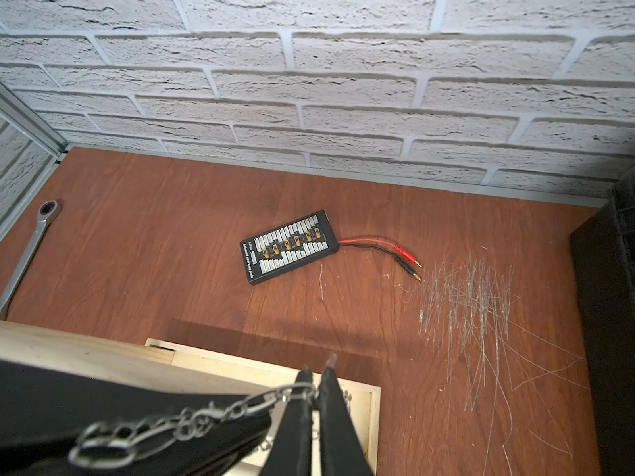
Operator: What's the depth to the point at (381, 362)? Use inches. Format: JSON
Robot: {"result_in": 13.6}
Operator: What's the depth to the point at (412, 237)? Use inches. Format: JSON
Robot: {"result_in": 16.3}
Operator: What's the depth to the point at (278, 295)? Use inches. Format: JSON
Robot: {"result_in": 15.5}
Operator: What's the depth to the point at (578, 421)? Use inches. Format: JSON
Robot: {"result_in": 11.9}
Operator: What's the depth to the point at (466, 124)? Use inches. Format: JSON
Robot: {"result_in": 14.3}
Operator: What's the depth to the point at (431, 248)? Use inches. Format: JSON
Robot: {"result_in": 15.9}
